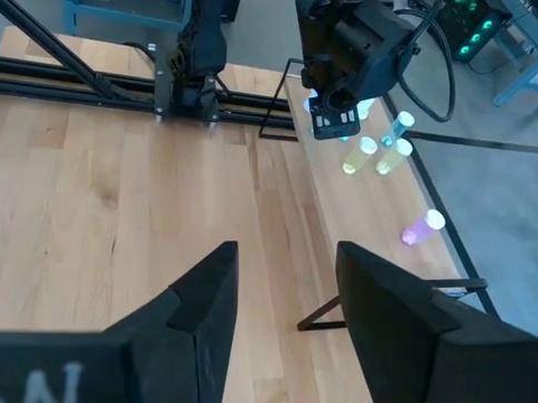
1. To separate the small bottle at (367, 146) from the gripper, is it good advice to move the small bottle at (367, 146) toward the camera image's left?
no
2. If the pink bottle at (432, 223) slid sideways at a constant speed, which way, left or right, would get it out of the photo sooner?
right
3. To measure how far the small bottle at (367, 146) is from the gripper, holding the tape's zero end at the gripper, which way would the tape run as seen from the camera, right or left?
right
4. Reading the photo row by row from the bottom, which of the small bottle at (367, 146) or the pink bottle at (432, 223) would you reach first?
the pink bottle
